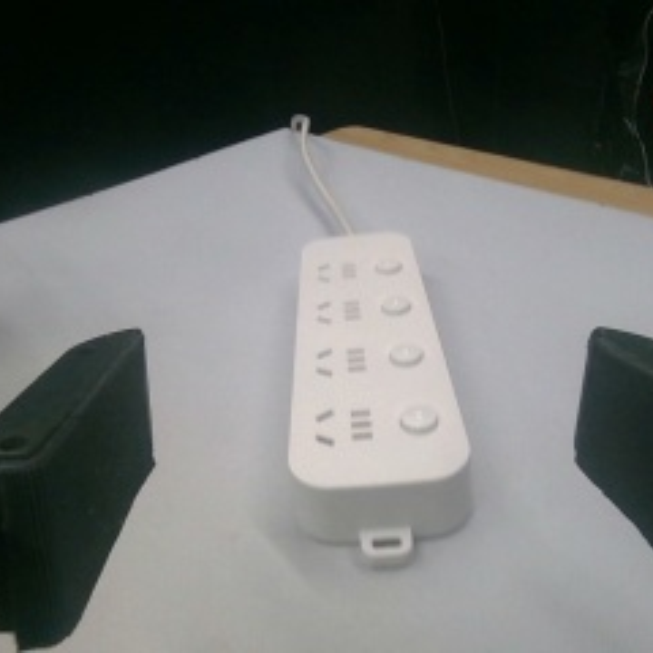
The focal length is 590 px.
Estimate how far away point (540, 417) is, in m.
0.27
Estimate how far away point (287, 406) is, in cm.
29.2
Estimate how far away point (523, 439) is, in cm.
25.6
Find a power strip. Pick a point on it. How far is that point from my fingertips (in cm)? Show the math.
Where the fingertips would meet: pixel (347, 360), depth ≈ 11.2 cm
Power strip: pixel (379, 444), depth ≈ 21.9 cm
Forward = object depth - fingertip depth = 21.9 - 11.2 = 10.7 cm
Right of the fingertips ≈ 2.0 cm
Down from the fingertips ≈ 3.7 cm
Distance = sqrt(forward^2 + right^2 + down^2) = sqrt(10.7^2 + 2.0^2 + 3.7^2) = 11.5 cm
